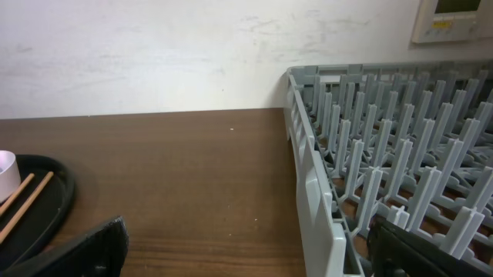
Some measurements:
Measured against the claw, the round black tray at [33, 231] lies left.
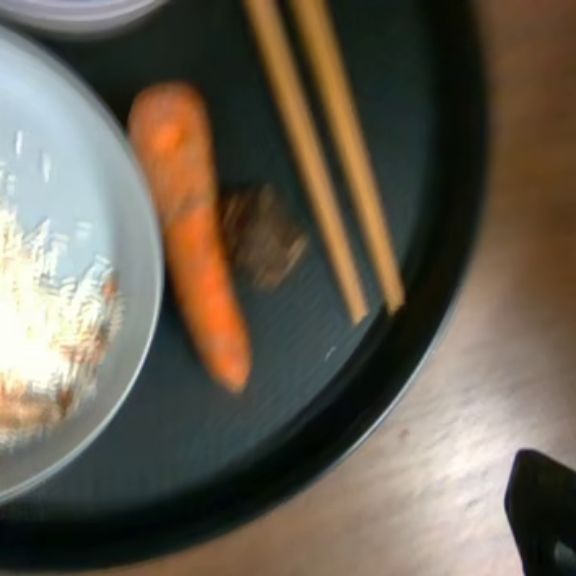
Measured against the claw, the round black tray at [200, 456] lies left.
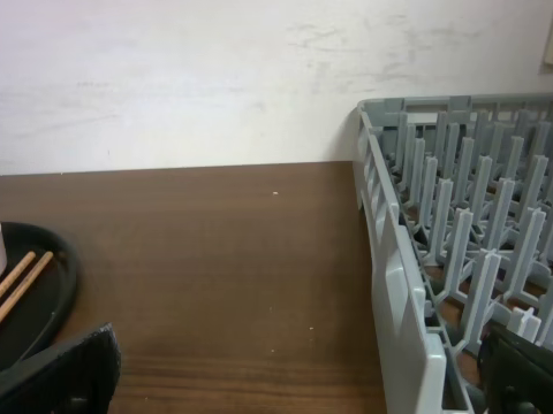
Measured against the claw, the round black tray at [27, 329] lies left.
